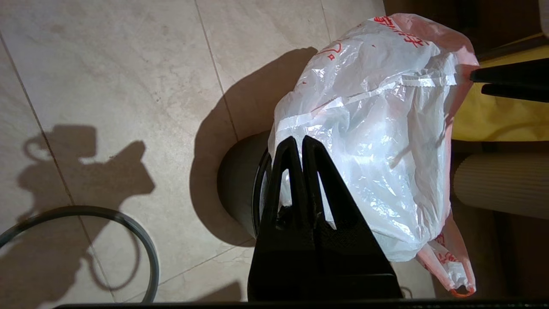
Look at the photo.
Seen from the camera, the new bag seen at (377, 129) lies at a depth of 13.2 inches.
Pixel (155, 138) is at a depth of 20.1 inches.
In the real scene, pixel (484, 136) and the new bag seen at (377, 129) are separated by 18.5 inches, point to point.
